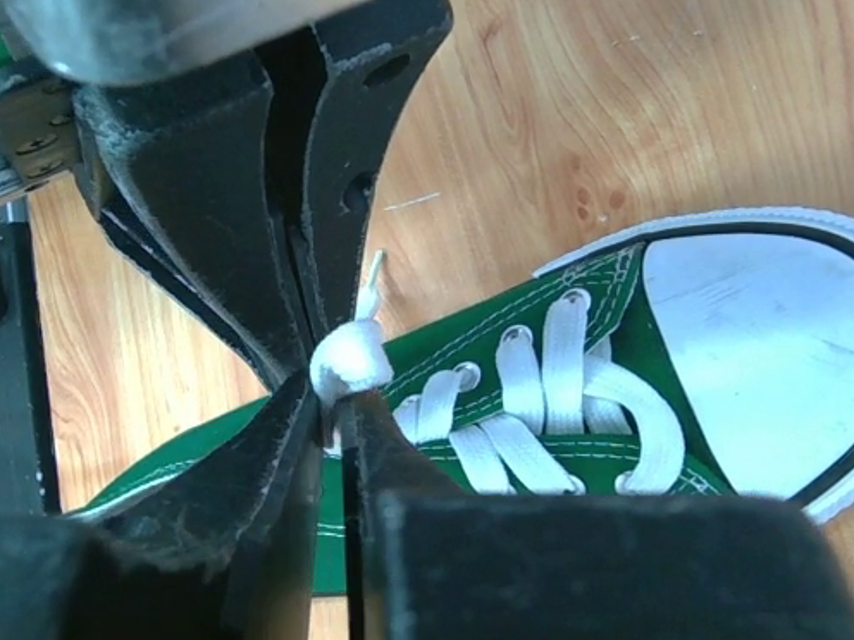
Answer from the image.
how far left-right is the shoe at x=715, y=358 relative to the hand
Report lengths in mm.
right: 90 millimetres
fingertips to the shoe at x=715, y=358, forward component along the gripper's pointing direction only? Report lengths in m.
0.019 metres
